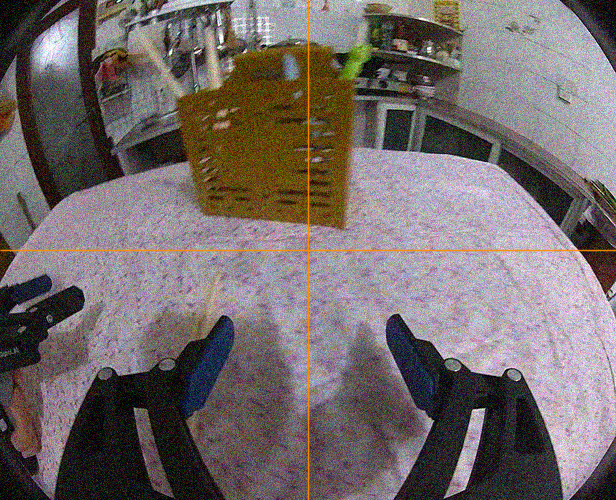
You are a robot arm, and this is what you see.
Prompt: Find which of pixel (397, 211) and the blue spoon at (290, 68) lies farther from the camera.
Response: Pixel (397, 211)

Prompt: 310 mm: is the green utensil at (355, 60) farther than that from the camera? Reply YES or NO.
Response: NO

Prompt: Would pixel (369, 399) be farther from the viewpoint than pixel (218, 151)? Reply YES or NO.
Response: NO

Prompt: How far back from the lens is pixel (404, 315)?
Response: 145 mm

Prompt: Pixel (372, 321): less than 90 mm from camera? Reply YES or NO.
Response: NO

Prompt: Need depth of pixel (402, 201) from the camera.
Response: 243 mm

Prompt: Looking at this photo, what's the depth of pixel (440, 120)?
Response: 1023 mm

